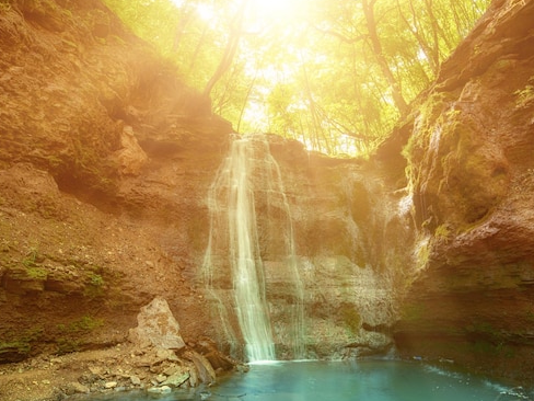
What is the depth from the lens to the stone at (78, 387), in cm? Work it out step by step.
Edges: (69, 386), (90, 389)
Real size across the view ≈ 39.9 cm
Size in the image = √((90 - 69)² + (389 - 386)²) = 21 px
Focal length ≈ 360 px
Depth = focal length × real size / size in the image = 360 × 39.9 / 21 = 684.0 cm
